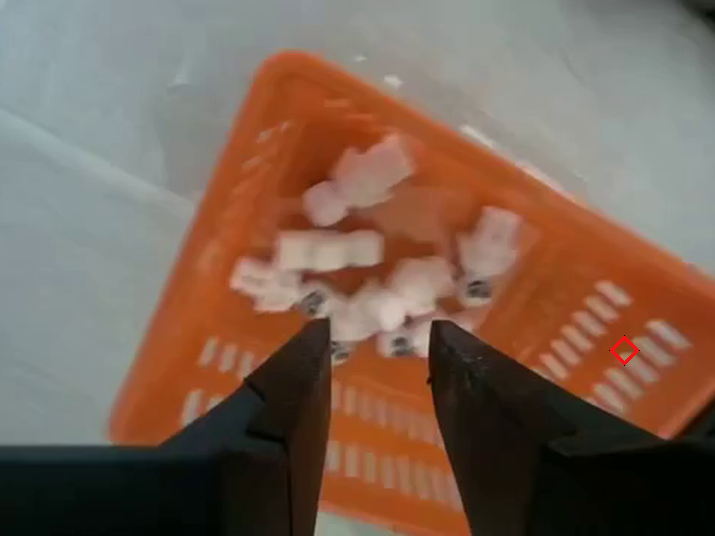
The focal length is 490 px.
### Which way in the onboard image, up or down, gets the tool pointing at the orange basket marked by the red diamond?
down

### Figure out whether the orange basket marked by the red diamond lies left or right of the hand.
right

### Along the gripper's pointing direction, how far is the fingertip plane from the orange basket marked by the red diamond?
1.9in

